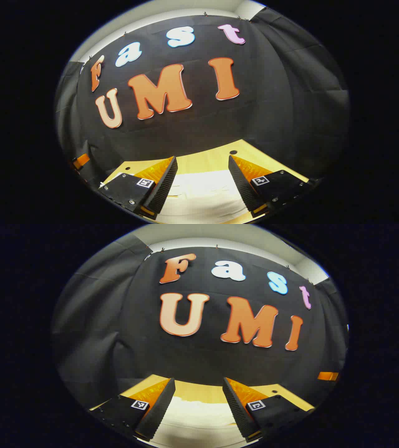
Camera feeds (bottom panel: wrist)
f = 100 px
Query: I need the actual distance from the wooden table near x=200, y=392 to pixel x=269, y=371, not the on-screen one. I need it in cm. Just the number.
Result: 52.7
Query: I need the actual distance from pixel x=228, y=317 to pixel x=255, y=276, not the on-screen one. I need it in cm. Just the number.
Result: 46.3
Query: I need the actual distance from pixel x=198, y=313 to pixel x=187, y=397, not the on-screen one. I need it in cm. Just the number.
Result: 57.7
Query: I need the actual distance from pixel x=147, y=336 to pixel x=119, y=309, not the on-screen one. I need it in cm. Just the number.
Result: 33.2
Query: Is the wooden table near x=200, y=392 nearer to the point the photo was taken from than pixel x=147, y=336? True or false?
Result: true
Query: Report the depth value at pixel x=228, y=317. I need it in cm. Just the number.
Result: 58.7
